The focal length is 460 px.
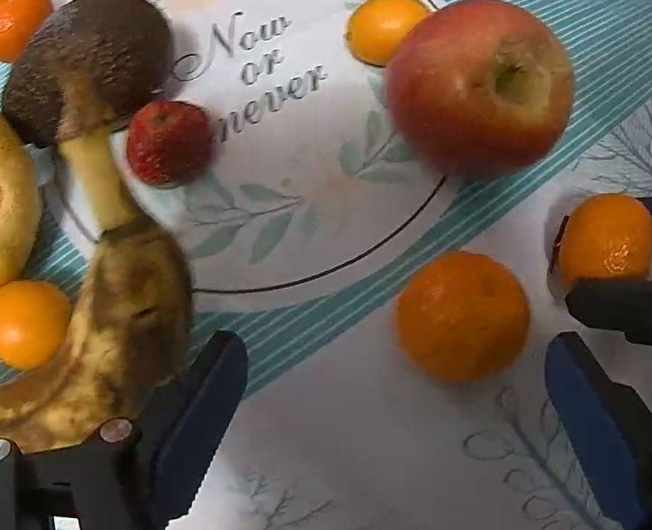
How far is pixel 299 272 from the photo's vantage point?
160mm

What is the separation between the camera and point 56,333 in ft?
0.437

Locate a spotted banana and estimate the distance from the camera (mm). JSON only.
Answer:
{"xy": [94, 347], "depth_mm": 112}

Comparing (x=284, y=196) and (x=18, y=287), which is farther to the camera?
(x=284, y=196)

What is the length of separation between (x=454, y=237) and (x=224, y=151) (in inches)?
3.69

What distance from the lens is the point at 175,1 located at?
19.8cm

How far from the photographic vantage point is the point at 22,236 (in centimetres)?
13.9

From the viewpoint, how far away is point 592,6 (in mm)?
196

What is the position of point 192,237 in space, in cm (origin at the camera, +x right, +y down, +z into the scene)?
(-4.9, -0.9, 16.4)

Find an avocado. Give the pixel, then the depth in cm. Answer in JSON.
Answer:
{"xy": [88, 66], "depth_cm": 13.8}

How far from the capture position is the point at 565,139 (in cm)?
17.2

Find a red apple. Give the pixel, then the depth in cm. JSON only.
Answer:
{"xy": [480, 84], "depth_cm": 12.0}

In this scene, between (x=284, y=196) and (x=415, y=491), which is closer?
(x=415, y=491)

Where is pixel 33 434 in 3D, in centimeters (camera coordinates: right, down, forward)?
(-9.2, 5.4, 11.5)

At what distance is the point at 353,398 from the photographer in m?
0.147

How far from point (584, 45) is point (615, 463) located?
0.208m

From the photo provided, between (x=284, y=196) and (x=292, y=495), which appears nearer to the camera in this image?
(x=292, y=495)

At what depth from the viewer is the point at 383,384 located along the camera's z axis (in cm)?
14.9

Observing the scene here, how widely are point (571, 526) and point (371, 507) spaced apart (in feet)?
0.243

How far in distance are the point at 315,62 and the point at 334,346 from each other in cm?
11.8
